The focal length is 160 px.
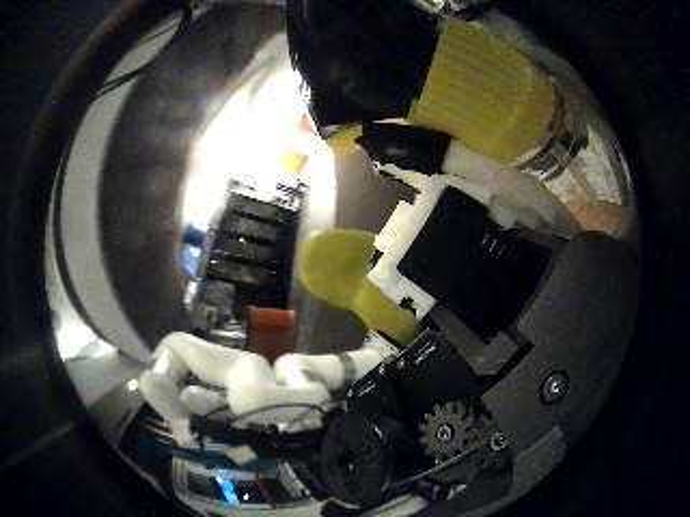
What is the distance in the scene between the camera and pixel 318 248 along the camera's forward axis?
2.811 feet

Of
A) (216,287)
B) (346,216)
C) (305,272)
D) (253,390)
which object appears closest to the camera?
(253,390)

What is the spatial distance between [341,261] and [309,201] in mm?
3024

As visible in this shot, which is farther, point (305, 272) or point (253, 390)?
point (305, 272)

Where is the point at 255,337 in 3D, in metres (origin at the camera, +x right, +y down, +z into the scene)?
(-1.462, 1.379, 2.379)

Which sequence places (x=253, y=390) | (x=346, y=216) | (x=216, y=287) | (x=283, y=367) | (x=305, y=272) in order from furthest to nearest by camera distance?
1. (x=216, y=287)
2. (x=346, y=216)
3. (x=305, y=272)
4. (x=283, y=367)
5. (x=253, y=390)

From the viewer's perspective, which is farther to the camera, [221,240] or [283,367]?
[221,240]

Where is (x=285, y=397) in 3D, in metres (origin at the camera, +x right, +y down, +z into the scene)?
(-0.102, 0.257, 0.225)

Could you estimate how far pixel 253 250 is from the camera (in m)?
3.406

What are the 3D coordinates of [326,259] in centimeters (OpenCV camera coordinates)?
(-8.6, 2.4, 88.0)

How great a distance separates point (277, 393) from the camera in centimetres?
22.3

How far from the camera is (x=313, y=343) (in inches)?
90.23

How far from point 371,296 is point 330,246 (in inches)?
14.87

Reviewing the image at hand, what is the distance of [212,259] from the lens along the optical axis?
2.908 m

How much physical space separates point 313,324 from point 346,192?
209.1 centimetres

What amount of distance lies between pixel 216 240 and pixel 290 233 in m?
1.667

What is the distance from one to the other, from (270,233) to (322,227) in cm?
162.1

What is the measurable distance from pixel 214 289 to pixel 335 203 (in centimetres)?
320.8

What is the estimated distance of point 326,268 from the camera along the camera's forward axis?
0.892 metres

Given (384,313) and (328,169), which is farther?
(328,169)

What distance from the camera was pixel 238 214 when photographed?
3164 millimetres

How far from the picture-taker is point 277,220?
3619mm

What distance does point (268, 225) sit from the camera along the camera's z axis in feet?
11.731
